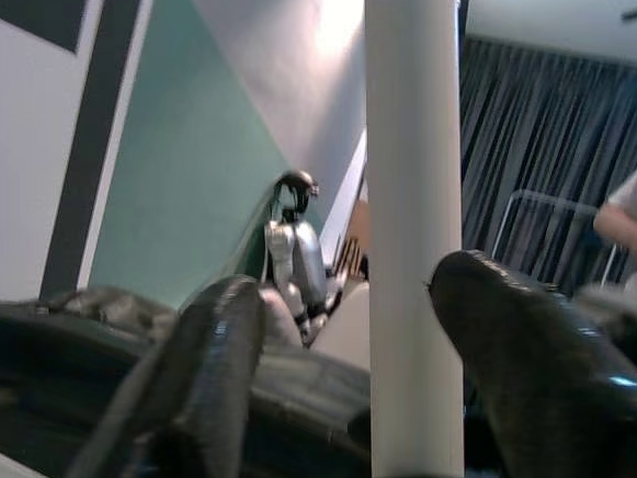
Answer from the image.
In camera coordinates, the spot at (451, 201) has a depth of 11.6 cm.
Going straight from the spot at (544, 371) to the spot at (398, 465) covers 5.9 cm.
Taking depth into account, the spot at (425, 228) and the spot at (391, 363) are 3.4 cm apart.
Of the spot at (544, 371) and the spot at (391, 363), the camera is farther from the spot at (391, 363).
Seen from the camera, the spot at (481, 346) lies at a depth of 8.3 cm.
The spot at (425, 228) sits 11.1 cm from the camera.
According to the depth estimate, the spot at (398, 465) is 11.1 cm from the camera.
